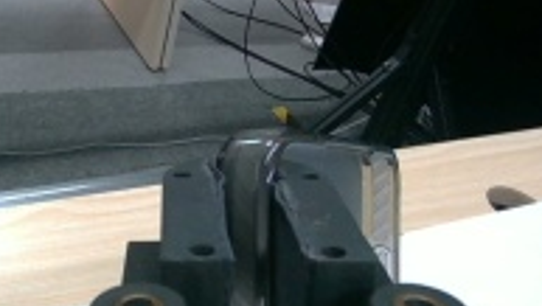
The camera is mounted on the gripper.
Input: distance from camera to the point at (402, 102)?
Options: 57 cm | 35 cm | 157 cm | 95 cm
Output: 157 cm
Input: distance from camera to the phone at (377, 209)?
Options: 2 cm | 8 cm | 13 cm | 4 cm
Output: 13 cm
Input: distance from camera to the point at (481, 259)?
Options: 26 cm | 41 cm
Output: 41 cm
